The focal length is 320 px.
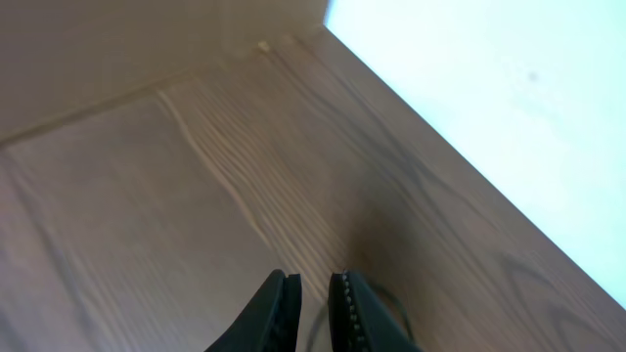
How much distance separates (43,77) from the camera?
14.81 inches

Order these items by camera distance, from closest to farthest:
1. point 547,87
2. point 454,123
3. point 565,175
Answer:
point 547,87 → point 565,175 → point 454,123

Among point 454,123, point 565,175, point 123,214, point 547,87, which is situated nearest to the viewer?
point 123,214

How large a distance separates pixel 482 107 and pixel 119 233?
0.514 metres

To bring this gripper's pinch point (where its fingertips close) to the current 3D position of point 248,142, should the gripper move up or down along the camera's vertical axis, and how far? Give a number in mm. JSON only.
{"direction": "up", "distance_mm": 83}

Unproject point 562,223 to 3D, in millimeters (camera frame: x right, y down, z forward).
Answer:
(366, 70, 465)

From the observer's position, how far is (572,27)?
1.158 ft

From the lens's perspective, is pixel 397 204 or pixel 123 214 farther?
pixel 397 204

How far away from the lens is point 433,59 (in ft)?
1.617

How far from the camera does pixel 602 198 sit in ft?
1.347

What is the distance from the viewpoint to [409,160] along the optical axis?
50.7 centimetres

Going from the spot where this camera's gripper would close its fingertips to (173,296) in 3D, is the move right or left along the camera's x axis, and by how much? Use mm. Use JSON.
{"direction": "left", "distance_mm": 153}

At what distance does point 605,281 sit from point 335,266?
40.5 centimetres

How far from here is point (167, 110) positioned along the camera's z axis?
17.89 inches

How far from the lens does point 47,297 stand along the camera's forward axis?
12.52 inches

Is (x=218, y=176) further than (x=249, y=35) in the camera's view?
No

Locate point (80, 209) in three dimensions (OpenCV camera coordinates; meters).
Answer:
(-0.273, 0.039, 0.365)

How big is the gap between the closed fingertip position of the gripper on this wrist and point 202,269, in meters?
0.305

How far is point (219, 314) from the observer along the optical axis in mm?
344

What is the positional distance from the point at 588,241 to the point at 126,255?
609mm

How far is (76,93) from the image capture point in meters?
0.411

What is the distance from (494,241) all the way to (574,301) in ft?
0.441

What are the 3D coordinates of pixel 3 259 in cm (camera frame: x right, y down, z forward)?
(-32.3, 8.6, 32.6)

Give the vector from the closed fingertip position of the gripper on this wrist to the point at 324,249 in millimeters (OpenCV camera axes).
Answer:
(12, 60, 310)

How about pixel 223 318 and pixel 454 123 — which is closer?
pixel 223 318

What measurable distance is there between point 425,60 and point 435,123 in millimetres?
108

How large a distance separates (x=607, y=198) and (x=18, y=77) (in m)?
0.733
